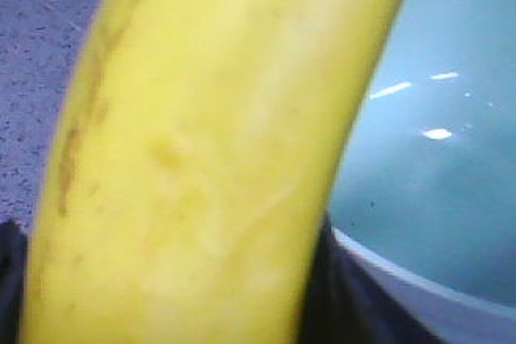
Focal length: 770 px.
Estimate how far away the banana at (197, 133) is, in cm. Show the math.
True size ≈ 3.5 cm
Edges: (67, 98), (333, 171)
Apparent size = sqrt((333 - 67)^2 + (171 - 98)^2) = 276 px
Distance = focal length * true size / apparent size = 770 * 3.5 / 276 = 9.8 cm
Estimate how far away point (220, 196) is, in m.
0.091
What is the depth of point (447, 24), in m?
0.364
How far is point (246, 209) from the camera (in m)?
0.092
